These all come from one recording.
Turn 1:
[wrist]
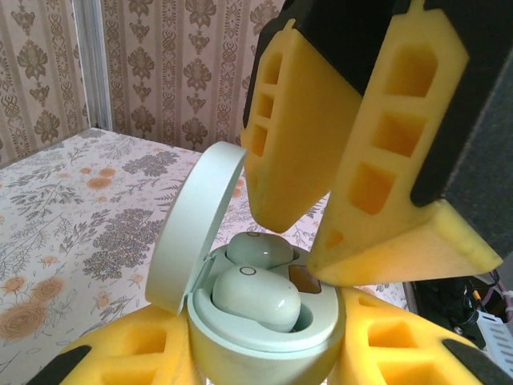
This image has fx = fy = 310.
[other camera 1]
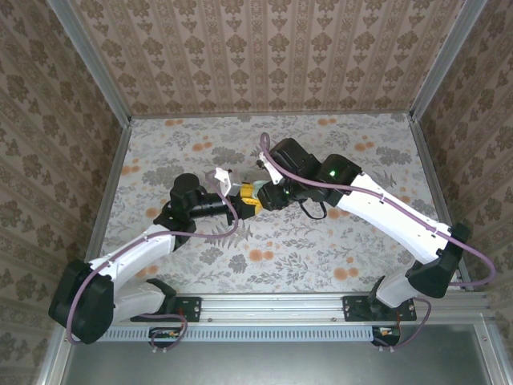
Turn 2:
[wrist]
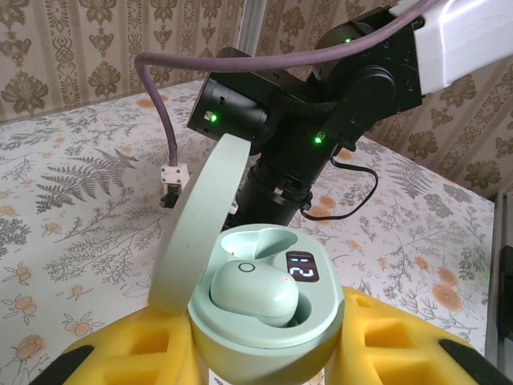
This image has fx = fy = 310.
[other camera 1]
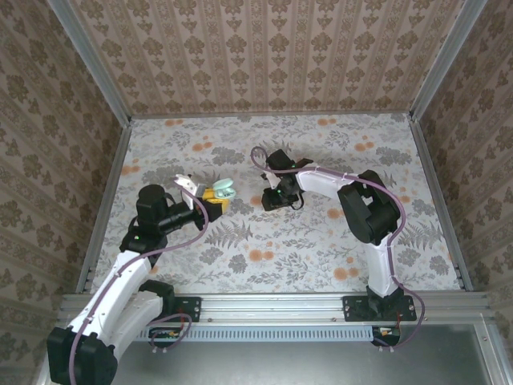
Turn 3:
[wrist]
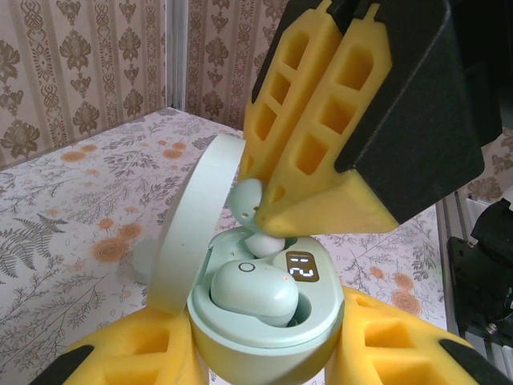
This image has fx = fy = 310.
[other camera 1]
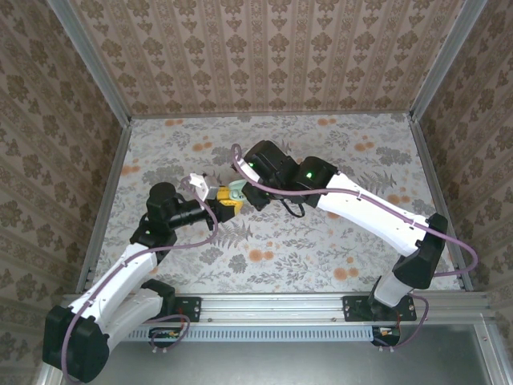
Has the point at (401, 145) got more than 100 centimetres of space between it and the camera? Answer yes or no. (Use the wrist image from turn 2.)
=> No
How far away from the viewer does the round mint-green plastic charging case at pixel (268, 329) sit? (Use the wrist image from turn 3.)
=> About 6.5 centimetres
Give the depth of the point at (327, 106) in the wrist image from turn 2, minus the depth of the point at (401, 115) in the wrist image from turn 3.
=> 15.2 centimetres
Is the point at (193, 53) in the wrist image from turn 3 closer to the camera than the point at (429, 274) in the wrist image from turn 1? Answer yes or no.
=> No
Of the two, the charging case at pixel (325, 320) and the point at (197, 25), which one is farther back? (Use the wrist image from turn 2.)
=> The point at (197, 25)
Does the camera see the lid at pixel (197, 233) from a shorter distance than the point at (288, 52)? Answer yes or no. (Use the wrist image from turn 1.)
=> Yes
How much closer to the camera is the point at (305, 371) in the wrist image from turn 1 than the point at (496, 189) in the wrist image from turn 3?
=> 61.3 centimetres
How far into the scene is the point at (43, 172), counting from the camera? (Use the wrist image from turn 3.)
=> About 52.7 centimetres
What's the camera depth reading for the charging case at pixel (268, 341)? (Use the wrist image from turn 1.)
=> About 6.2 centimetres
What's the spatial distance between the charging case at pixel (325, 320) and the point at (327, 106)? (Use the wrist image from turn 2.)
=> About 17.8 centimetres
